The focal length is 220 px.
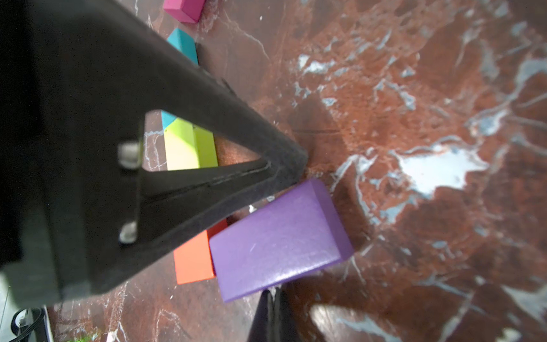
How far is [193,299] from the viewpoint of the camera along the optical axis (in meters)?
0.130

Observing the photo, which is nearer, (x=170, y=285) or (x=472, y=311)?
(x=472, y=311)

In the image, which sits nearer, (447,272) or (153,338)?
(447,272)

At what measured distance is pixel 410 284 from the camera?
72 millimetres

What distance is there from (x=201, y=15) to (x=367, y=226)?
17.1 centimetres

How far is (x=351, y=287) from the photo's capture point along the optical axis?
0.082 m

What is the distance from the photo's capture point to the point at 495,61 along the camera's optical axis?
67 mm

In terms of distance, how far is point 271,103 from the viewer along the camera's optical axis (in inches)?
4.45

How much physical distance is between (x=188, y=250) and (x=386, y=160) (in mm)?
102

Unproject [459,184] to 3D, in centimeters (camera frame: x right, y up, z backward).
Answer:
(5.8, -0.4, -6.8)

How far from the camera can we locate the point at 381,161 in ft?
0.265

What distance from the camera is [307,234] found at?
0.253 ft

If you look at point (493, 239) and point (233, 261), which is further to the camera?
point (233, 261)

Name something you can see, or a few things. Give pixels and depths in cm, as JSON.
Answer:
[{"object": "red cube", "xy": [192, 261], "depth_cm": 11.1}, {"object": "purple block", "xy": [277, 241], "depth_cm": 8.3}, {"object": "table", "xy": [453, 265], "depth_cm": 6.6}]

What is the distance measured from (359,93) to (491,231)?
59 mm

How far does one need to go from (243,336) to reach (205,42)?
170 millimetres

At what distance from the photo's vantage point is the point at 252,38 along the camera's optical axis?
4.95 inches

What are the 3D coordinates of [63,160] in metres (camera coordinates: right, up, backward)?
(-0.037, 0.002, -0.038)
